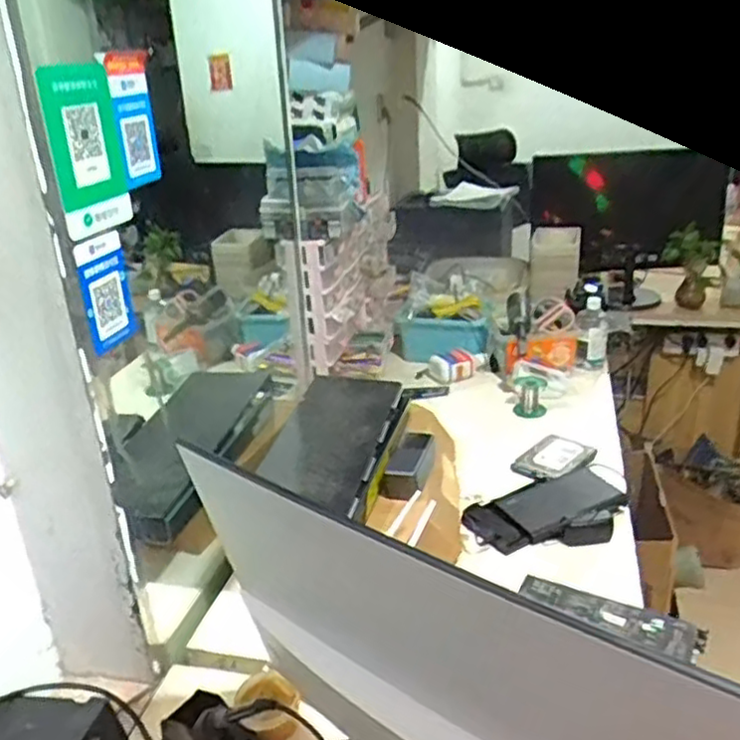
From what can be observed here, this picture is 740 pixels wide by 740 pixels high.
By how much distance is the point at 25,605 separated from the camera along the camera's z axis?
2.837 feet

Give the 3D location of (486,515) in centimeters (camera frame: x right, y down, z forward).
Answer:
(18.4, 23.0, 112.1)

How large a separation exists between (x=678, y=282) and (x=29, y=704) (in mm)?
1494

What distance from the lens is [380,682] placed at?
2.110 ft

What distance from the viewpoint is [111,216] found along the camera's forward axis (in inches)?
27.86

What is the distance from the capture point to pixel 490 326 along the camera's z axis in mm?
1539

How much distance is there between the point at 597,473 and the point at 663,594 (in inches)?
12.66

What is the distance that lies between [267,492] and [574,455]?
2.672ft

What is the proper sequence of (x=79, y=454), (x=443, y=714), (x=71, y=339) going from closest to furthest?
(x=443, y=714)
(x=71, y=339)
(x=79, y=454)

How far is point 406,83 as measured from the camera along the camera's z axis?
1.55m

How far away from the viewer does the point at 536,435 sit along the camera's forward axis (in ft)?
4.76

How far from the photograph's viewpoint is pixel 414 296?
161.5 cm

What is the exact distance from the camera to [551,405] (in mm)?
1427

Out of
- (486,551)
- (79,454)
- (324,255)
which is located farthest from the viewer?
(324,255)

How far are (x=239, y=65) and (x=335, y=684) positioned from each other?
2170 mm

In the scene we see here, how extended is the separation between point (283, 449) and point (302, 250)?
13.17 inches

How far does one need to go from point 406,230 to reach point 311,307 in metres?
0.63

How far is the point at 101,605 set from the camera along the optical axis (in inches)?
33.42

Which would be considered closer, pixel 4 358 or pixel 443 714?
pixel 443 714

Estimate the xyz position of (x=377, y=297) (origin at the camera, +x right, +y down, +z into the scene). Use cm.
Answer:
(1.6, -15.3, 151.0)

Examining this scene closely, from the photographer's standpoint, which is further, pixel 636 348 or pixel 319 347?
pixel 636 348

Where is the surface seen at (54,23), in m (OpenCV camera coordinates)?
(-1.090, -1.196, 2.453)
